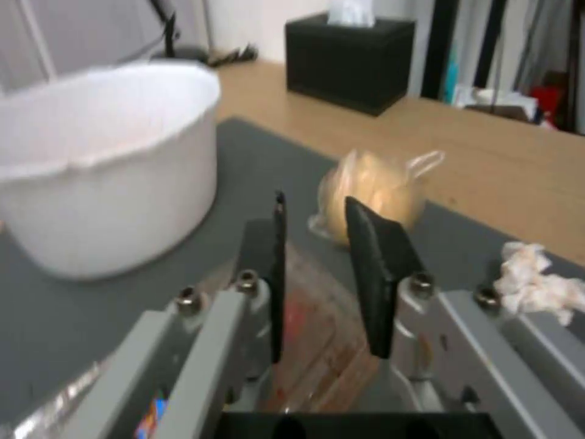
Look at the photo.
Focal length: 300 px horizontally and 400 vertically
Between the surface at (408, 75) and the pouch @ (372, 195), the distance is 0.379 m.
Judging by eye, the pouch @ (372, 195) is 0.247 m from the camera.
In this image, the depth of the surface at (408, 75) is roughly 0.545 m.
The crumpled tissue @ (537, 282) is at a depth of 0.205 m.
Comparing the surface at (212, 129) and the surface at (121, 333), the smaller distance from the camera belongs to the surface at (121, 333).
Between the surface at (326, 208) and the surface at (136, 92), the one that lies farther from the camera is the surface at (136, 92).
